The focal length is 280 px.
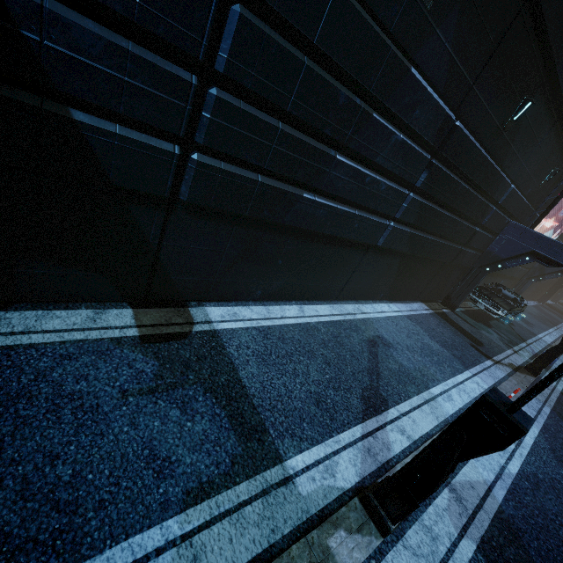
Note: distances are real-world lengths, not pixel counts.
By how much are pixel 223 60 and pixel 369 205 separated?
4.59 m

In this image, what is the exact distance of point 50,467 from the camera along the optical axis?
3.02m

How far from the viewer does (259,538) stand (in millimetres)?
3293

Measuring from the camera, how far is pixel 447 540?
13.9 ft

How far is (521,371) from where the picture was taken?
11.5 meters

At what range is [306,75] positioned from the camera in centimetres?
439

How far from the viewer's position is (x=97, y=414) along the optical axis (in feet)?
11.9

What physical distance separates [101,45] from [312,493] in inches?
242

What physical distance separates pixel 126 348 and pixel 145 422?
1.35 meters

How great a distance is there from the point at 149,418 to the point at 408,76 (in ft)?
24.1

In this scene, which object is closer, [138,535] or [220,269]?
[138,535]

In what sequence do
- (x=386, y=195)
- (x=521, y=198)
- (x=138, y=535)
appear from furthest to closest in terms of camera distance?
(x=521, y=198) > (x=386, y=195) > (x=138, y=535)

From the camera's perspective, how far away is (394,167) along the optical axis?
6.72m

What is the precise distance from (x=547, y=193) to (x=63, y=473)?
1998 centimetres

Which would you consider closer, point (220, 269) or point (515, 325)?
point (220, 269)

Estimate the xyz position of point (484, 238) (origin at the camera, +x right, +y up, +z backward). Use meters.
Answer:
(9.09, 1.91, -12.62)

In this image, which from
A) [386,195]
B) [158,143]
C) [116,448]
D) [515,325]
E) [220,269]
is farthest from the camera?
[515,325]

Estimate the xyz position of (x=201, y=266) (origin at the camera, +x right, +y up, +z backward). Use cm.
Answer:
(-167, 30, -584)

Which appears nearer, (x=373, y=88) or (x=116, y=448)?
(x=116, y=448)

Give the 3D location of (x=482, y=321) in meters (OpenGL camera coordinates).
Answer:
(11.13, -2.22, -15.59)

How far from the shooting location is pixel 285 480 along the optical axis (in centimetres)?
395

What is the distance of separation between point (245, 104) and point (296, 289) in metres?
4.87

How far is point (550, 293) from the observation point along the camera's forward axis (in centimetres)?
3369
